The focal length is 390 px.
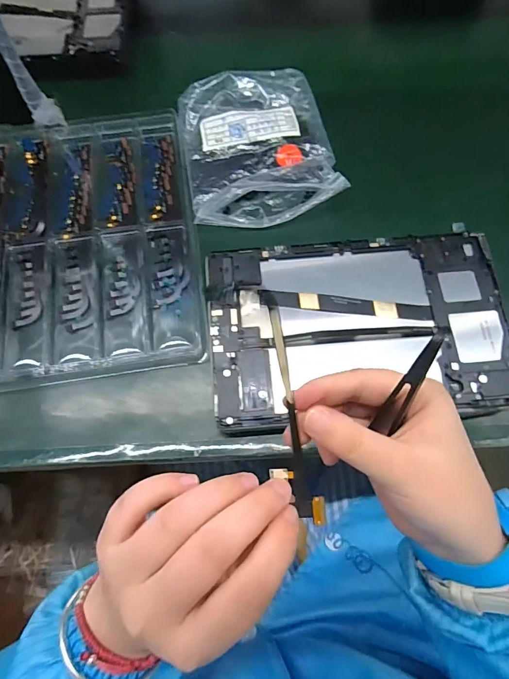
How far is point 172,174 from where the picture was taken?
0.392m

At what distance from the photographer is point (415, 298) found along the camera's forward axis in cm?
32.1

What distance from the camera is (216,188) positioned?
0.378m

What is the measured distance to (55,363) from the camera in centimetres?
32.1

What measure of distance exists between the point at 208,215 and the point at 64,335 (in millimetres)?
167

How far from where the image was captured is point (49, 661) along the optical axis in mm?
199

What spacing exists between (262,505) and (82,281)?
0.895 ft

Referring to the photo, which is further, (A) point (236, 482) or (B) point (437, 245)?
(B) point (437, 245)

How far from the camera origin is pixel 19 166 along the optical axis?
0.389 meters

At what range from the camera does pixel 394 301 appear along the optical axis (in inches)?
12.55

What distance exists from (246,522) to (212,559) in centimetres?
1.8

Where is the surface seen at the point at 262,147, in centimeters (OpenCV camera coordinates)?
(0.8, -19.2, 38.9)

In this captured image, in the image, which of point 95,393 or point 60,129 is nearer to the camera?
point 95,393

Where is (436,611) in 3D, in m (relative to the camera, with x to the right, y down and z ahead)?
(0.097, 0.145, 0.207)

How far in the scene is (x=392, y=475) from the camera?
17.2 cm

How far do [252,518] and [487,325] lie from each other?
0.847 feet

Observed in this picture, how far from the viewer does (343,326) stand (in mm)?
313

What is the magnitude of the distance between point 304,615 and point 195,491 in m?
0.289

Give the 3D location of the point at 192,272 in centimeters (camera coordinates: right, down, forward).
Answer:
(-5.6, -6.1, 34.9)

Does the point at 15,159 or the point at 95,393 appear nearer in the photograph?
the point at 95,393

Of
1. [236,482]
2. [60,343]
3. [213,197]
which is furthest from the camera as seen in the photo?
[213,197]

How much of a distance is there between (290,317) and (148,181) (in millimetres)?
207

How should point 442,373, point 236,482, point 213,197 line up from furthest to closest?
point 213,197
point 442,373
point 236,482
